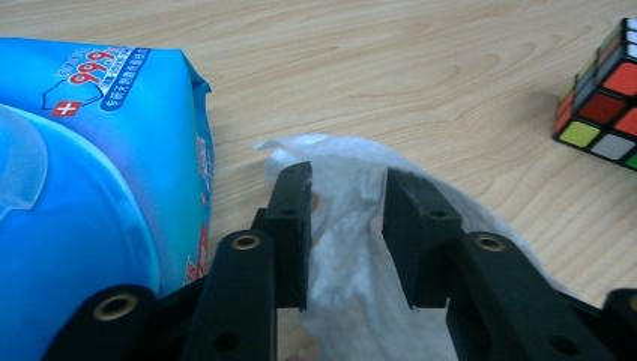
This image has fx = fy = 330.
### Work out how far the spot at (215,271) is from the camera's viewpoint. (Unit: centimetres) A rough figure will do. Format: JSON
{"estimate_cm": 6}

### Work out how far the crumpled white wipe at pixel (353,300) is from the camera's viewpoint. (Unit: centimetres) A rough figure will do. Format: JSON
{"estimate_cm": 12}

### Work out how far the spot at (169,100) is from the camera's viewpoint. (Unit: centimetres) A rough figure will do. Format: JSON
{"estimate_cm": 11}

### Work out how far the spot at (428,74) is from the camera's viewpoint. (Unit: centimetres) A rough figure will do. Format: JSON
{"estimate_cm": 24}

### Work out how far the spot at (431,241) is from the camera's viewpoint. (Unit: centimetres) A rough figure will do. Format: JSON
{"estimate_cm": 8}

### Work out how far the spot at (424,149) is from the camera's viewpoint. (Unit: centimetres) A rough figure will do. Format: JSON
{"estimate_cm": 19}

